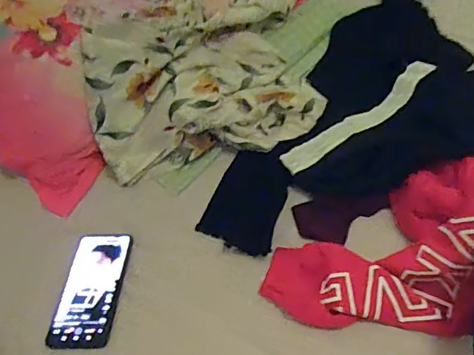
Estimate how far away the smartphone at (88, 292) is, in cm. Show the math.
Edges: (107, 234), (74, 349)
Actual span parallel to the image plane ≈ 16.6 cm
Span in the image = √((107 − 74)² + (349 − 234)²) = 120 px
Focal length ≈ 480 px
Depth = focal length × actual span / span in the image = 480 × 16.6 / 120 = 66.4 cm
